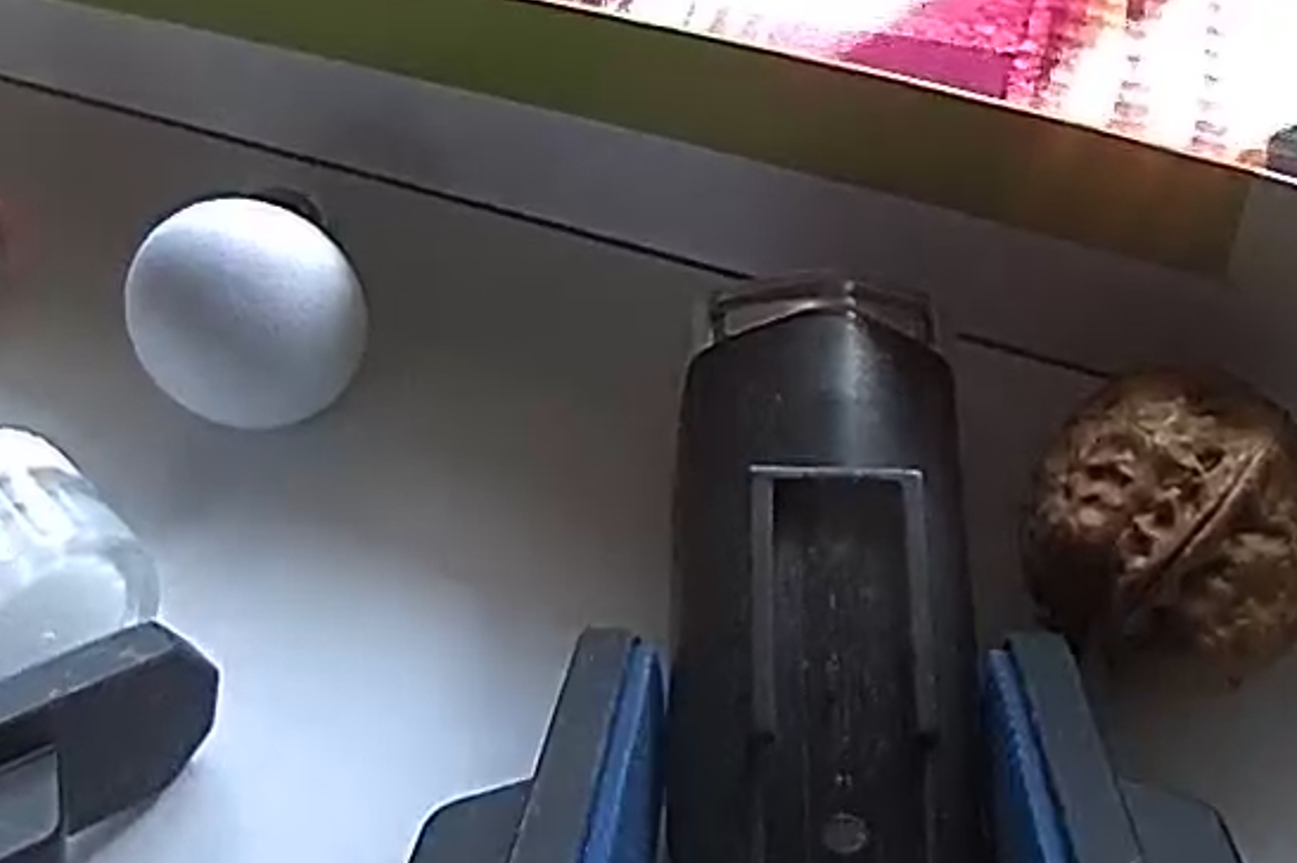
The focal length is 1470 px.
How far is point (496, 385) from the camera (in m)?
0.15
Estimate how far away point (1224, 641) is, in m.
0.12
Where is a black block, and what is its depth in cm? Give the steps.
Location: (819, 653)
Edge pixels: (668, 658), (976, 652)
Span in pixels = √((976 - 668)² + (658 - 652)²) = 308 px
Actual span ≈ 2.5 cm
Depth = focal length · actual span / span in pixels = 1470 · 2.5 / 308 = 11.9 cm
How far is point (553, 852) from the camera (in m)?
0.09
